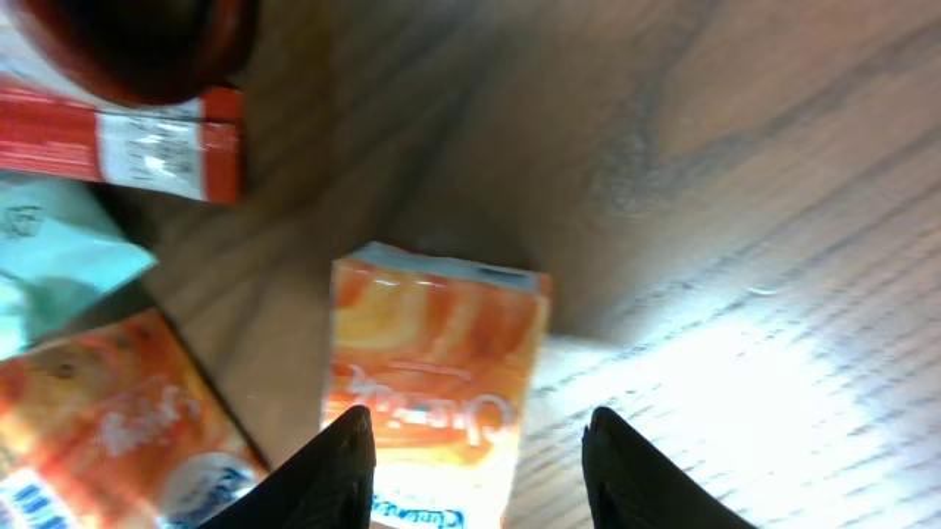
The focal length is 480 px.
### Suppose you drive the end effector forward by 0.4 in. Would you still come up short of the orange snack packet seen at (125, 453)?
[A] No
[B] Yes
B

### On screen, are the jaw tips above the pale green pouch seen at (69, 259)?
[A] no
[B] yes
A

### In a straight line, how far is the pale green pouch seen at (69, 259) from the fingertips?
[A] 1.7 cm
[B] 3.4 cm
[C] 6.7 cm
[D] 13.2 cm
D

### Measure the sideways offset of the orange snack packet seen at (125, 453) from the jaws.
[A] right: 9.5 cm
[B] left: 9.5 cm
B

